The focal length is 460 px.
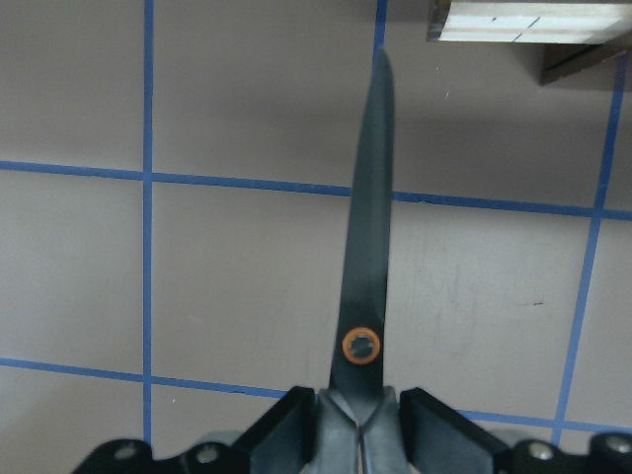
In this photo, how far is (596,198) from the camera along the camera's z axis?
46.9 cm

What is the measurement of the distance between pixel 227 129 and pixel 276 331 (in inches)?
9.08

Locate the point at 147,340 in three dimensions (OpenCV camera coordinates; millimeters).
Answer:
(-204, 123, 538)

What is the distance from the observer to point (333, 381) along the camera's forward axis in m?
0.14

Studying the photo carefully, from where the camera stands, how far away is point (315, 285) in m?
0.51

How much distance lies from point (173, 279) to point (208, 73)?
23.1 centimetres

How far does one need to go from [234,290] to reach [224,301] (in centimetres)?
1.8

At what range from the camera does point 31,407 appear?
568 mm

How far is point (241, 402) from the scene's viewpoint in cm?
54.2

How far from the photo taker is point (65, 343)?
548 mm

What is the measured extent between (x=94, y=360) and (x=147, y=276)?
0.13m

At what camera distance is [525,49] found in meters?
0.45

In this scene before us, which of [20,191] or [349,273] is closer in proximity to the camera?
[349,273]

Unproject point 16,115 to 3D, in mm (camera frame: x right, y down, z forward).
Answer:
(-337, -134, 504)

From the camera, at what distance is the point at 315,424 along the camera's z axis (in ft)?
0.42

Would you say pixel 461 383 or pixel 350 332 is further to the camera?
pixel 461 383

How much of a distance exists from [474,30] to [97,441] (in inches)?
24.20

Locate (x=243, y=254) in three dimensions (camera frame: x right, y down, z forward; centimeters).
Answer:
(-8.6, 2.0, 51.0)

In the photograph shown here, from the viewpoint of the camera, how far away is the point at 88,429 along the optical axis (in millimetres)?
567

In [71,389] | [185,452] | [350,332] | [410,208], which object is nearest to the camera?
[185,452]

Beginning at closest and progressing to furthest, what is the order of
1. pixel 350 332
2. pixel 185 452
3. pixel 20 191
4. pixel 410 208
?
pixel 185 452 < pixel 350 332 < pixel 410 208 < pixel 20 191

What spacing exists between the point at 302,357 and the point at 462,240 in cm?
22.3
